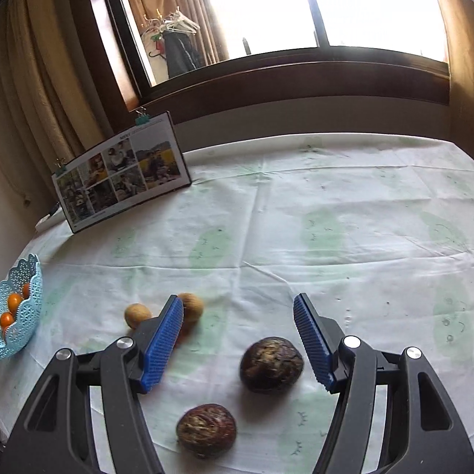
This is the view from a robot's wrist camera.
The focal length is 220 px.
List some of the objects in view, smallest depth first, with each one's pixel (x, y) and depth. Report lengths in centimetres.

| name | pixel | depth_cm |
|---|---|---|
| dark brown round fruit | [273, 364] | 12.0 |
| small tan round fruit | [193, 305] | 17.5 |
| small tan round fruit | [135, 313] | 17.7 |
| teal binder clip | [143, 117] | 32.9 |
| photo calendar board | [145, 162] | 36.3 |

